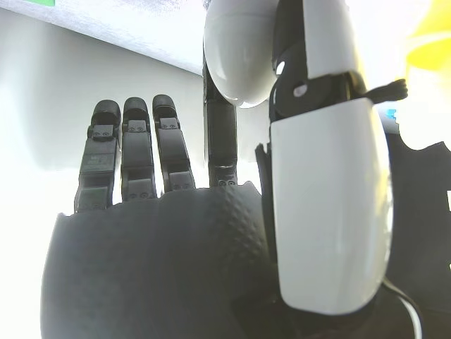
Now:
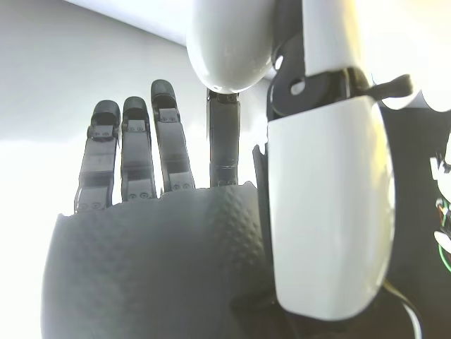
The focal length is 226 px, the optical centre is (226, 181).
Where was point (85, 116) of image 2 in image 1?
hidden
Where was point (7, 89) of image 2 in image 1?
[60, 124]
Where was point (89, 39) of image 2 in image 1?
[133, 81]
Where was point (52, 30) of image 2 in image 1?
[102, 74]
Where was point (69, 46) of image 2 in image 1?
[115, 88]
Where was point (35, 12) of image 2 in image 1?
[89, 58]
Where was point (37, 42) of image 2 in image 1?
[89, 84]
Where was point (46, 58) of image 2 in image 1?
[95, 98]
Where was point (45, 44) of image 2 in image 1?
[95, 85]
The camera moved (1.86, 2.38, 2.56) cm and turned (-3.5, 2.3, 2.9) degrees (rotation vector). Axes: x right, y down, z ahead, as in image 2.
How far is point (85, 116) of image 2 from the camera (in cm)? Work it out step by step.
Same point in image 1: hidden, so can't triangulate
Depth: about 26.1 cm
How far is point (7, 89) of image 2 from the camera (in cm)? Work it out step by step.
Same point in image 1: (60, 124)
Lens distortion: too large to triangulate
Depth: about 21.5 cm
